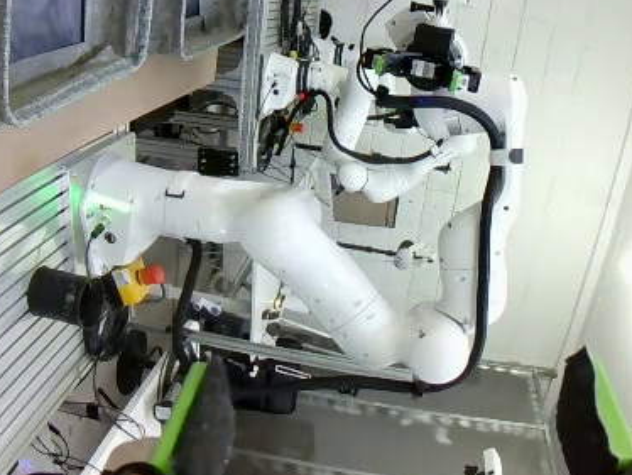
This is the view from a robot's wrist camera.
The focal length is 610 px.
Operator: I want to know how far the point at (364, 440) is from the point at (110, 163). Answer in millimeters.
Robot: 2884 mm
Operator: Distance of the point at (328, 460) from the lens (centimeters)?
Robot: 336.8 cm
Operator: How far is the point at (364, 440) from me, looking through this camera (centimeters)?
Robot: 350.8 cm
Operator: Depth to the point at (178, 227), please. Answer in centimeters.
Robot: 100.7 cm
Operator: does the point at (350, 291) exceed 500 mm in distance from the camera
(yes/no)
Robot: yes
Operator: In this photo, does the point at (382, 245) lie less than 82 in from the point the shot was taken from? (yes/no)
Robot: no
